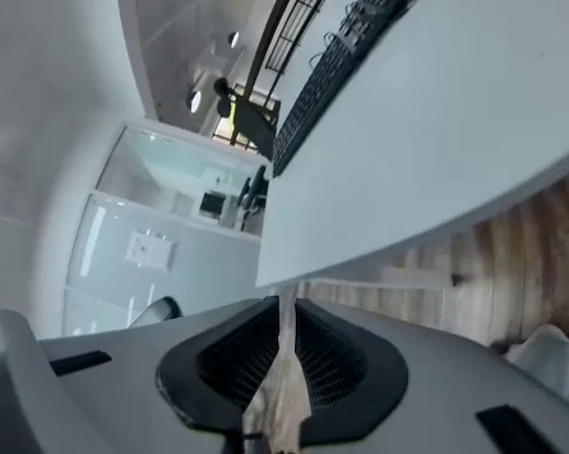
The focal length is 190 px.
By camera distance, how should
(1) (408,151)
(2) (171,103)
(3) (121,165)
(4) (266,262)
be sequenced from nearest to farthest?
(1) (408,151) < (4) (266,262) < (3) (121,165) < (2) (171,103)

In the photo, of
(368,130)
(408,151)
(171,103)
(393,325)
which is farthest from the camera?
(171,103)

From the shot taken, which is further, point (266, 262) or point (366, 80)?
point (266, 262)

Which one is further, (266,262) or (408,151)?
(266,262)

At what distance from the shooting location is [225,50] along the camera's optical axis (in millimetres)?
4180

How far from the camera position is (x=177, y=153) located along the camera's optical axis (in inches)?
83.05

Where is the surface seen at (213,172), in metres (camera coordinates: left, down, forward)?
(0.949, -0.707, 2.414)

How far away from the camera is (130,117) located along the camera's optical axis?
68.21 inches

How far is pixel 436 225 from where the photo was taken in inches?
3.53

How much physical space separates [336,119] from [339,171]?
9.0 centimetres

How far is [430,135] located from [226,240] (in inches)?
85.37

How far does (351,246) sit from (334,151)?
12.0cm

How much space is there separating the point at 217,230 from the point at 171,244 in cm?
51.2

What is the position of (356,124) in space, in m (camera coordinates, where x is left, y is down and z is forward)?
(-0.077, -0.108, 0.180)

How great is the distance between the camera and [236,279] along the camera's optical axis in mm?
2123

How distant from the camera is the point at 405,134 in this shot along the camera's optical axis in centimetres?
11.8

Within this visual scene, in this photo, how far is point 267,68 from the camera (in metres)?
5.126

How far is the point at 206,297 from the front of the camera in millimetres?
1975

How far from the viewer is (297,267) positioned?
0.234 meters

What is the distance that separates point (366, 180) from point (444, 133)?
72mm

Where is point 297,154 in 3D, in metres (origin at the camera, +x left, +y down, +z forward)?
(-0.025, -0.132, 0.336)

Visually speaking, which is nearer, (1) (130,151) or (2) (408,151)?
(2) (408,151)

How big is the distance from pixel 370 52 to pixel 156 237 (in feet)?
7.270
